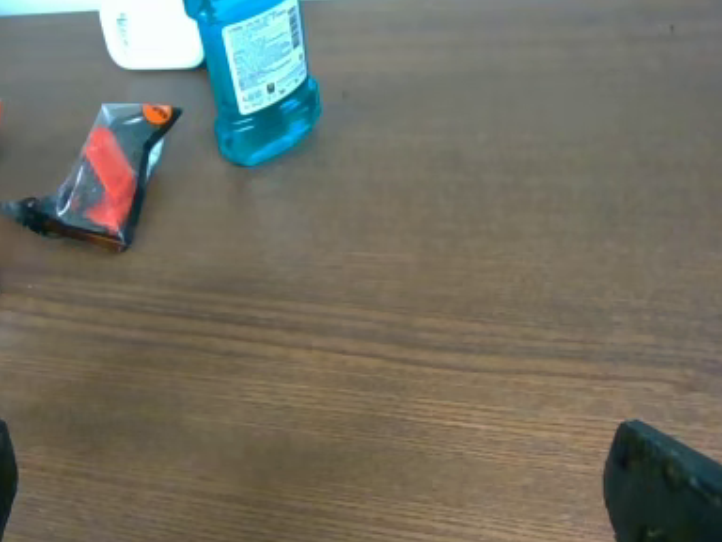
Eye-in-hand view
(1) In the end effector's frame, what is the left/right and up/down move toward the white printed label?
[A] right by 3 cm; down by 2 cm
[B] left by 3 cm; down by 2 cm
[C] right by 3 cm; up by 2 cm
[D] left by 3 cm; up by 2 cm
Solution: D
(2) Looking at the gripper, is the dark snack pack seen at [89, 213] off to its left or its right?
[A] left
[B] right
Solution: A
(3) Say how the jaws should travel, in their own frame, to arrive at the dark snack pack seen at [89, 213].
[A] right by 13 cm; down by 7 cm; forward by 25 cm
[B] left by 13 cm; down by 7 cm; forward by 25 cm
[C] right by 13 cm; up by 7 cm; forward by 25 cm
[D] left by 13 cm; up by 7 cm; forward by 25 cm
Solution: B
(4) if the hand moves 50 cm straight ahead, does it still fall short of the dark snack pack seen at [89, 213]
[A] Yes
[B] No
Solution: B
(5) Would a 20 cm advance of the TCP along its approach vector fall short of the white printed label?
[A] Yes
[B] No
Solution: A
